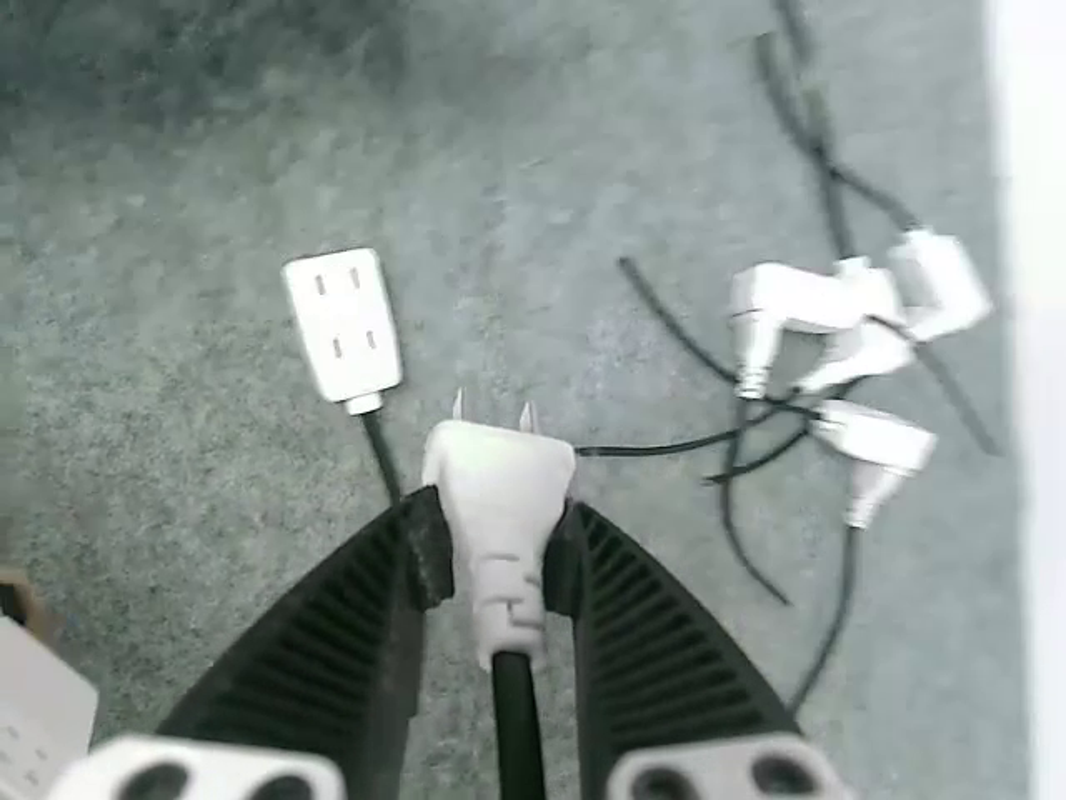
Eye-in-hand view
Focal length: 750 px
- After turning the picture upside down, would the white outlet block at (342, 329) end up nearer the top edge than the white two-prong plug?
A: yes
B: no
- B
- Would the white two-prong plug need a longer hook than the white outlet block at (342, 329) to pull it in to the camera?
A: no
B: yes
- A
- For a time-of-flight sensor at the lens, would the white outlet block at (342, 329) or the white two-prong plug return its echo earlier? Choose the white two-prong plug or the white outlet block at (342, 329).
A: the white outlet block
B: the white two-prong plug
- B
